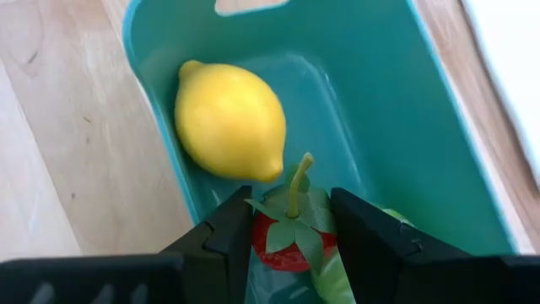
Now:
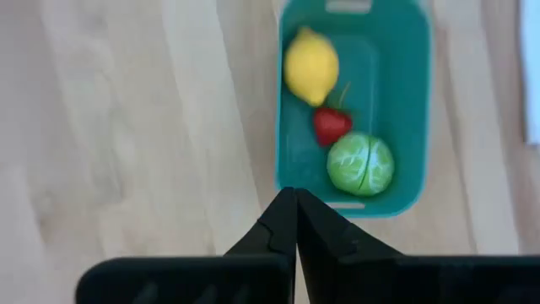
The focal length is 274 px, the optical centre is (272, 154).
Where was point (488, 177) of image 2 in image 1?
hidden
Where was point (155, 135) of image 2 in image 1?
out of view
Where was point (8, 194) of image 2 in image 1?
out of view
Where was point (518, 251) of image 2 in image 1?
out of view
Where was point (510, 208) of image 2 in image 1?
out of view
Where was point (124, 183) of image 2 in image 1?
out of view
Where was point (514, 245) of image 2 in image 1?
out of view
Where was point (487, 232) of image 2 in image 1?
out of view
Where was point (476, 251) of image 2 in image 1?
out of view
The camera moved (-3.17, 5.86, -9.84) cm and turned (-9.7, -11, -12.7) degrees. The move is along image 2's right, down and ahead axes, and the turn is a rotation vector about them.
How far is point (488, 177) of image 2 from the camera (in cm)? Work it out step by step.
Match in image 1: hidden, so can't triangulate
Depth ≈ 24.9 cm
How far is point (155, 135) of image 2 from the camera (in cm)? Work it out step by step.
Match in image 1: out of view, so can't triangulate
Depth ≈ 22.6 cm
